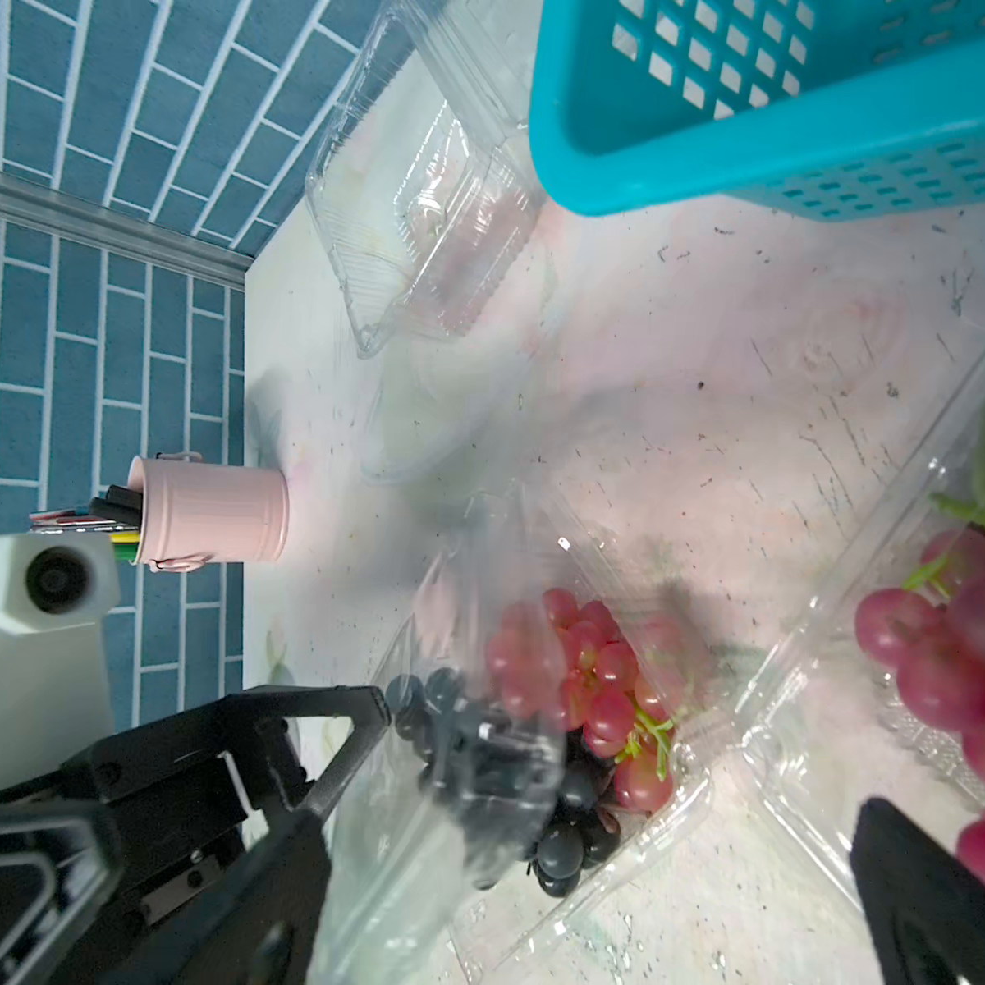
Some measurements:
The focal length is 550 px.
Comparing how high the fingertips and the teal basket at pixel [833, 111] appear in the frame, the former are lower.
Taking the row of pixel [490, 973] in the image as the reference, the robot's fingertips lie above it.
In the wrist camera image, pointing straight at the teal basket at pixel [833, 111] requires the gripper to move up.
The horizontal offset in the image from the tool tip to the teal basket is 2 inches to the right.
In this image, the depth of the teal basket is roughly 4 inches.
